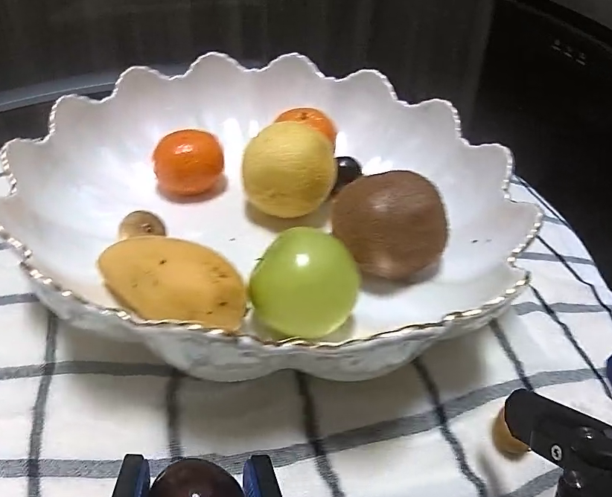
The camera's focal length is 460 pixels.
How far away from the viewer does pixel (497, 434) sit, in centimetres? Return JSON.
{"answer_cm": 18.6}

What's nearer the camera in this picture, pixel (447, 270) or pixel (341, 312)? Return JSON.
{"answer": "pixel (341, 312)"}

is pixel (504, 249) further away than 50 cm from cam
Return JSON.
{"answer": false}

